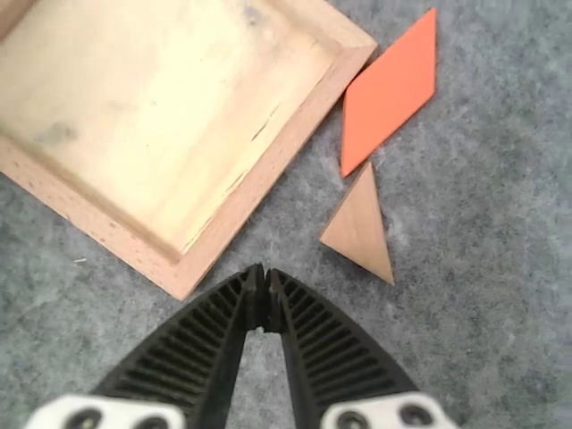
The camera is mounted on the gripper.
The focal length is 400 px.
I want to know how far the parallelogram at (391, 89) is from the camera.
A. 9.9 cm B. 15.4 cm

B

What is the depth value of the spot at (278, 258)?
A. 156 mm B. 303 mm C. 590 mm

A

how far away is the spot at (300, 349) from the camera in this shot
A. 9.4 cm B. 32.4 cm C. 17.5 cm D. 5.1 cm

A

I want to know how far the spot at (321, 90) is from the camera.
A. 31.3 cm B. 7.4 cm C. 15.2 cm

C

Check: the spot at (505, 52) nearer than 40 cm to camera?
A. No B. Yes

B

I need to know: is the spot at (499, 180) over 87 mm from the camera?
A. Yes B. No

A

